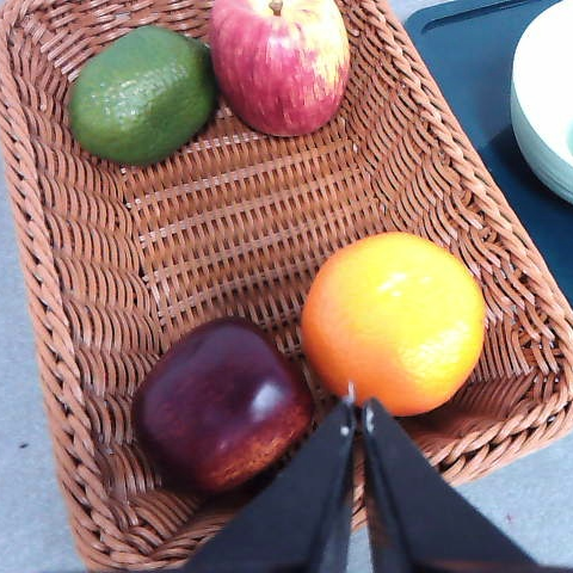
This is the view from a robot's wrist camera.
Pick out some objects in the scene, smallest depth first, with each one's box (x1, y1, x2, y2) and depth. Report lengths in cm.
1. red apple: [133, 319, 314, 493], 19.0 cm
2. orange fruit: [302, 233, 485, 415], 20.6 cm
3. red apple: [210, 0, 350, 136], 25.6 cm
4. green avocado: [69, 25, 216, 165], 25.8 cm

